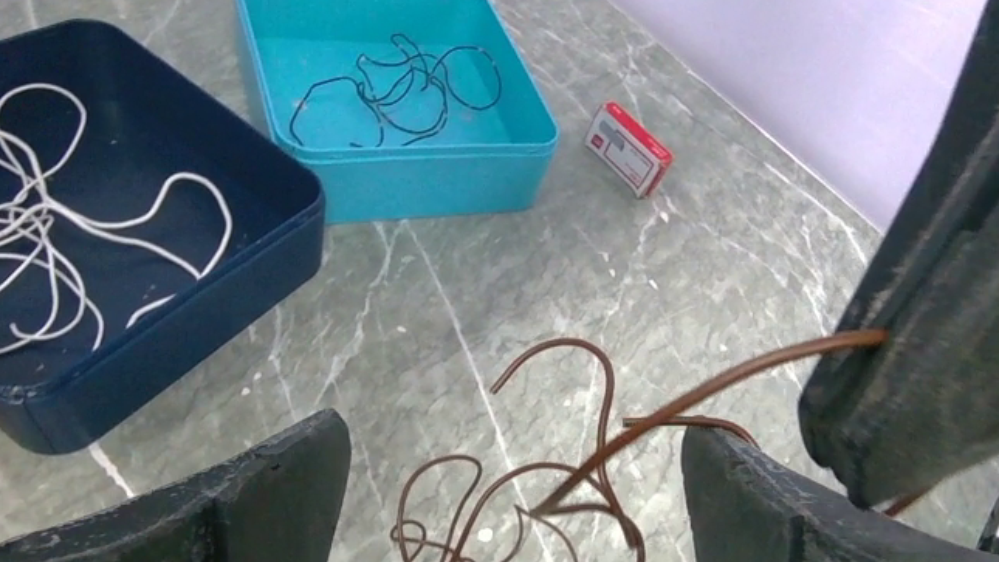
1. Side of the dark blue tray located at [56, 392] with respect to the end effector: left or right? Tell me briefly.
Going by the photo, left.
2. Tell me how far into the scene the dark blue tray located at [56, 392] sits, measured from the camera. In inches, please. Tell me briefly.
11 inches, roughly.
